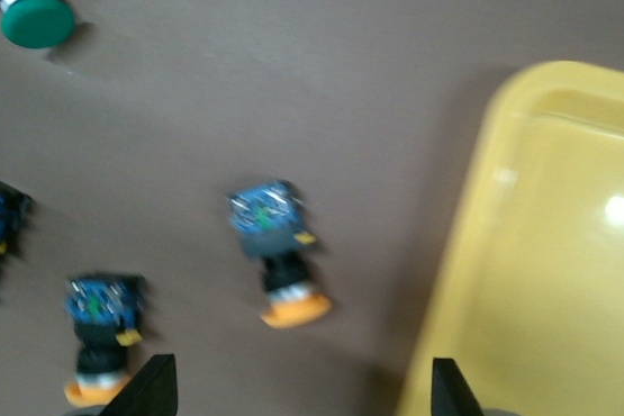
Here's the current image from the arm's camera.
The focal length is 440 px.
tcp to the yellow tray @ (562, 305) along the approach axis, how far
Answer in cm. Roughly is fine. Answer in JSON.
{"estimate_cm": 9}
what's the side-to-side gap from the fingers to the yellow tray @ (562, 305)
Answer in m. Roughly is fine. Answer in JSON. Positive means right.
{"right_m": 0.15}
